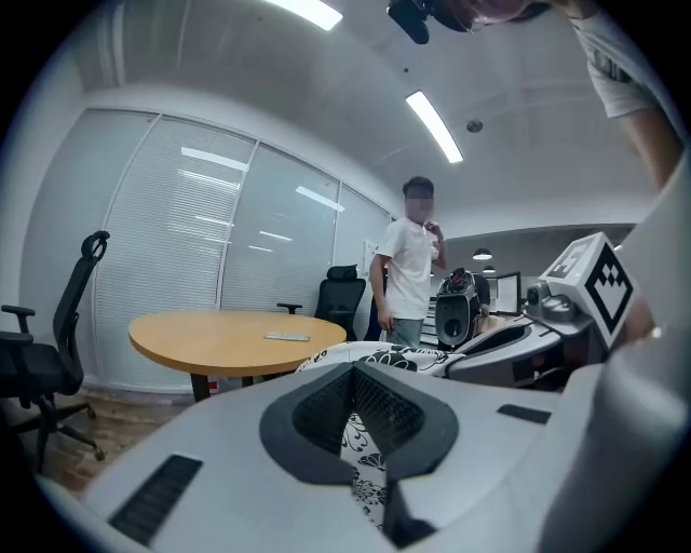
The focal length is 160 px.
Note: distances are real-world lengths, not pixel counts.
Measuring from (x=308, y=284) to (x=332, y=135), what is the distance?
211.8cm

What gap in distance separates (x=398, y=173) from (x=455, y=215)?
1.378 m

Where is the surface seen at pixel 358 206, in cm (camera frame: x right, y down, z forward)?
(17.6, -98.2, 214.0)

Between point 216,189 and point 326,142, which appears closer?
point 216,189

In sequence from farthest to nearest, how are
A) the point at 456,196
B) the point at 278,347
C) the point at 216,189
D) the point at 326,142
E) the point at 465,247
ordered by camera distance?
1. the point at 465,247
2. the point at 456,196
3. the point at 326,142
4. the point at 216,189
5. the point at 278,347

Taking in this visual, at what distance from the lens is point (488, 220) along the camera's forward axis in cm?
220.0

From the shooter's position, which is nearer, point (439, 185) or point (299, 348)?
point (299, 348)

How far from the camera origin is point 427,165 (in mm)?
2581

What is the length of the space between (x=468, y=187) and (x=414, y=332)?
3227 millimetres

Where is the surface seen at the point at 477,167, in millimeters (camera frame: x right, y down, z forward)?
(2537, -2125, 2277)

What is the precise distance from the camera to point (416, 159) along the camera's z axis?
2.499 meters

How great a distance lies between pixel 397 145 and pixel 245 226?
2825 millimetres

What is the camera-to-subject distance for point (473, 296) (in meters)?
1.255

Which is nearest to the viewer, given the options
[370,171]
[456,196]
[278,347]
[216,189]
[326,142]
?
[278,347]

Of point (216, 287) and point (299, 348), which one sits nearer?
point (299, 348)

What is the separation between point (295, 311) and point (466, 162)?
3.810 metres

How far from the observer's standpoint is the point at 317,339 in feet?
1.967

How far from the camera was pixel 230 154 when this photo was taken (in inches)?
43.66

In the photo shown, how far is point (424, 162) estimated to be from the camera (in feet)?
8.284

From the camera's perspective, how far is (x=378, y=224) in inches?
94.60

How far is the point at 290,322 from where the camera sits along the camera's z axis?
2.950 feet

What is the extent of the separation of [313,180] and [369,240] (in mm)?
1074

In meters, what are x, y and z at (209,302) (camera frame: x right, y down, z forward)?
(-1.072, 0.199, 1.058)
